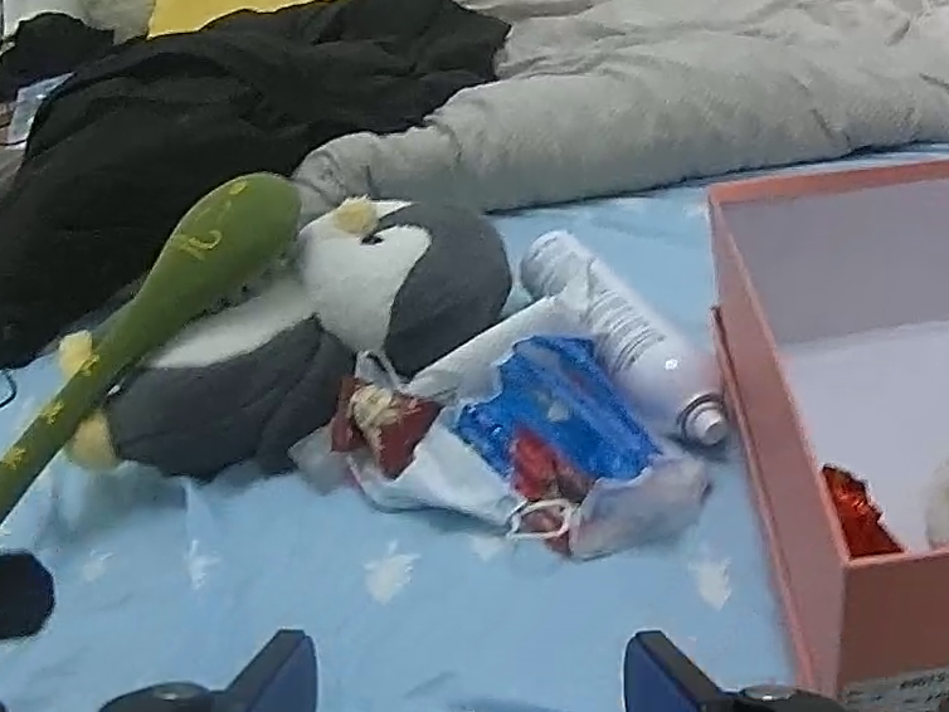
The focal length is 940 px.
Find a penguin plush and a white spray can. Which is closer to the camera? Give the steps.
Penguin plush: at (402, 283), depth ~ 58.9 cm
White spray can: at (667, 380), depth ~ 51.9 cm
Depths: 51.9 < 58.9
Answer: white spray can
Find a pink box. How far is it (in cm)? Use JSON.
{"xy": [891, 306], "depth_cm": 57.1}
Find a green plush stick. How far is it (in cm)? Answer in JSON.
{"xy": [241, 227], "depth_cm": 57.0}
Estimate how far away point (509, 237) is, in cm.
78.5
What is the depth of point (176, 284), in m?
0.565
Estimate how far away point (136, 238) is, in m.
0.774
